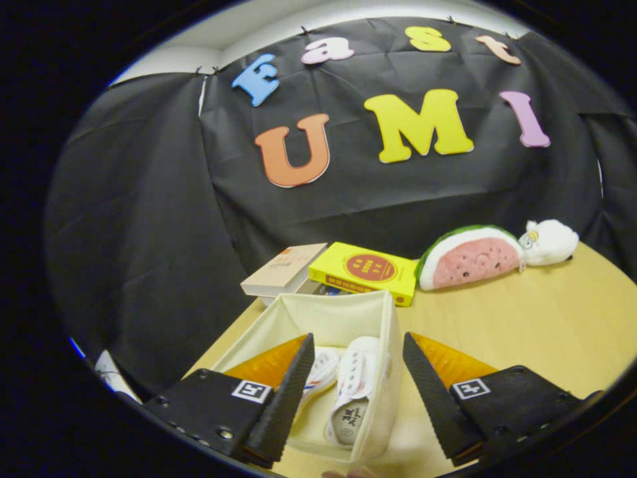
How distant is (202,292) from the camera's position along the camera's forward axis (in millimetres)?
826

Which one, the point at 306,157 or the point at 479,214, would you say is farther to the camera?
the point at 306,157

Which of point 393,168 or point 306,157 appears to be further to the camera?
point 306,157

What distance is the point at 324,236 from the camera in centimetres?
87.3

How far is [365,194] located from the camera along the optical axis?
0.766m

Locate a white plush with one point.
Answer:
(550, 241)

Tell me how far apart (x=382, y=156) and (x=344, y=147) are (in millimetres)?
149

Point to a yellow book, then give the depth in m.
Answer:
(366, 271), 0.505 m

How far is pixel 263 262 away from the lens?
101.7 centimetres

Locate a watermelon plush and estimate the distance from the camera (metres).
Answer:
(470, 259), 0.393 metres

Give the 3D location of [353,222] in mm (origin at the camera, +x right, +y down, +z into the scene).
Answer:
(133, -75, 814)

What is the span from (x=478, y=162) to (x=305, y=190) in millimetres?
683

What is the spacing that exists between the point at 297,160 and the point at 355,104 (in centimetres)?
34.7

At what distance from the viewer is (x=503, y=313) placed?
0.893 ft

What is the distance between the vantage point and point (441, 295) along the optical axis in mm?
422

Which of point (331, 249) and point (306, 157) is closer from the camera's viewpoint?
point (331, 249)

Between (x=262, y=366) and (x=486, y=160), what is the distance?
0.869m

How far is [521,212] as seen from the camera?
542 millimetres

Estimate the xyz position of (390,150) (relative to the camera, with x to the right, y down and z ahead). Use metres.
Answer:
(0.243, -0.370, 0.678)

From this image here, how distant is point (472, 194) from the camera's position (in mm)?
609

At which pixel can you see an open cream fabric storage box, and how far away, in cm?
(336, 317), 31.5 cm

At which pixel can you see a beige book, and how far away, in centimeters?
[283, 269], 58.2 centimeters
